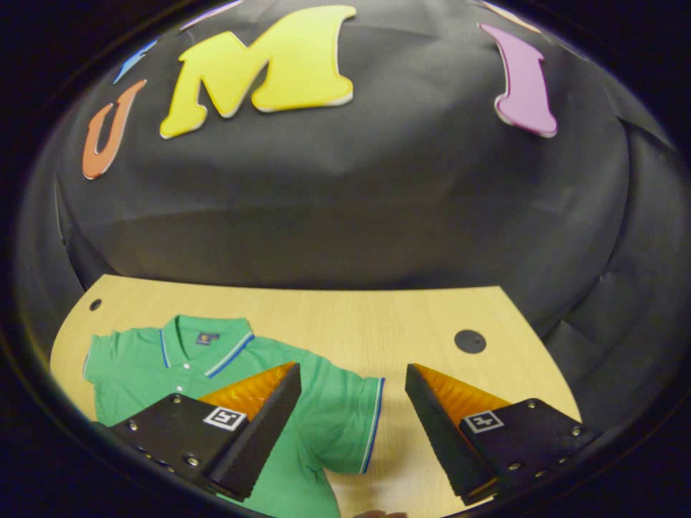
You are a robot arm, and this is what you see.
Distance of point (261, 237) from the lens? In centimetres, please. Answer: 37.2 cm
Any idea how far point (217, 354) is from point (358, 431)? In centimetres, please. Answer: 23.7 cm
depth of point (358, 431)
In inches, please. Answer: 7.5 in
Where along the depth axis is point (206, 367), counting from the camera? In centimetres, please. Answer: 26.3 cm
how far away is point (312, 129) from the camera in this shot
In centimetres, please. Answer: 28.0 cm
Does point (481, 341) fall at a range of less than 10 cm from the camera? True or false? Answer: false
